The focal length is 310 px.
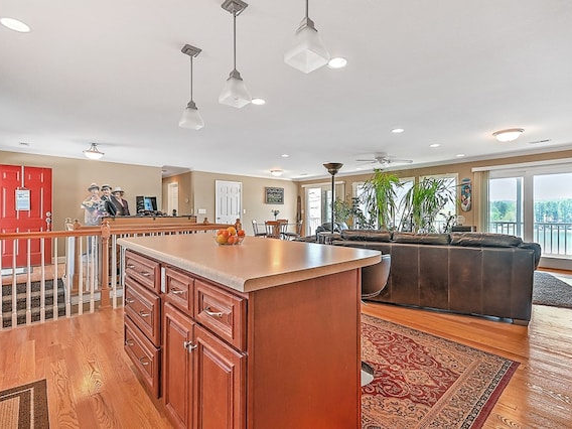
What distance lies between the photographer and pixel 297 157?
22.4 ft

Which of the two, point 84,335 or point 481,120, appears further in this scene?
point 481,120

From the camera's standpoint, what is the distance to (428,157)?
6756 mm

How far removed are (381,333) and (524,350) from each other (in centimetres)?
112

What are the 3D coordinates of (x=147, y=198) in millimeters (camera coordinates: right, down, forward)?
(-3094, -352, 7050)

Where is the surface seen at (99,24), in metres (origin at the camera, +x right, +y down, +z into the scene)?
(-1.22, -1.24, 2.07)

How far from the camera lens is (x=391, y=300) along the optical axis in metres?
3.62

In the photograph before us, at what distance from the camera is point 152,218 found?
4.93 metres

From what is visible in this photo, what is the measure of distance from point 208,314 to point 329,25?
192 centimetres

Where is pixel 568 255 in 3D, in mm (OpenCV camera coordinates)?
(5387, 776, 5597)

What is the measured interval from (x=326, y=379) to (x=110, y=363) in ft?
6.21

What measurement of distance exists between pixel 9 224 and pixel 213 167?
171 inches

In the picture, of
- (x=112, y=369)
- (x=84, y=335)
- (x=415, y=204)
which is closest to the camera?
(x=112, y=369)

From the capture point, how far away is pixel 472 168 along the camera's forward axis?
6819 mm

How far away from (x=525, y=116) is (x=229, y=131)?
13.2ft

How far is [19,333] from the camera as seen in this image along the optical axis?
9.65 feet

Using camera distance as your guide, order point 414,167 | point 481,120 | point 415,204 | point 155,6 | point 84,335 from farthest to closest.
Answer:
point 414,167 > point 415,204 > point 481,120 > point 84,335 > point 155,6

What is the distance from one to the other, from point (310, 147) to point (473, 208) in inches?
161

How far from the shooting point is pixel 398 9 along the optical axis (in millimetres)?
1833

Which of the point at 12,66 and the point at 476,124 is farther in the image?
the point at 476,124

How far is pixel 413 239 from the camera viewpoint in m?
3.50

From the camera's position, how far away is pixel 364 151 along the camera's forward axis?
20.1 ft

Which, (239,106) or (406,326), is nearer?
(239,106)
